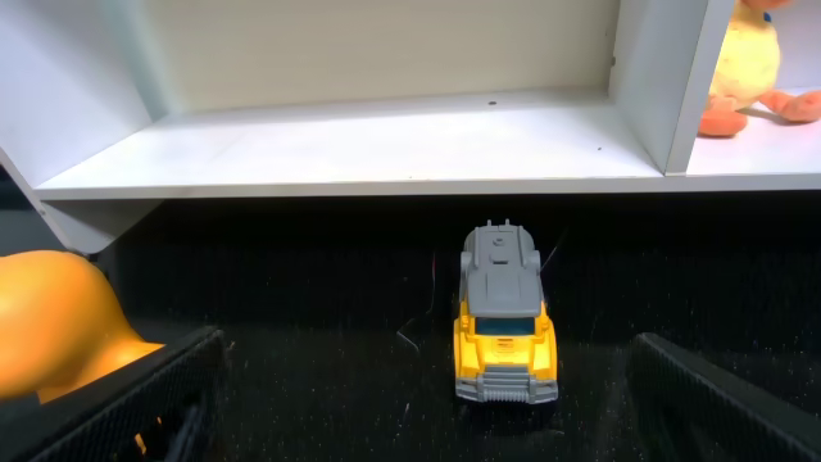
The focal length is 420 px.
If the arm adds an item to the right end of the row formed by the truck and the orange toy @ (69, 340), which one does it go next to, the truck or the orange toy?
The truck
Which direction, left or right as seen in the image, should the truck be nudged to get it farther from the orange toy?
Right
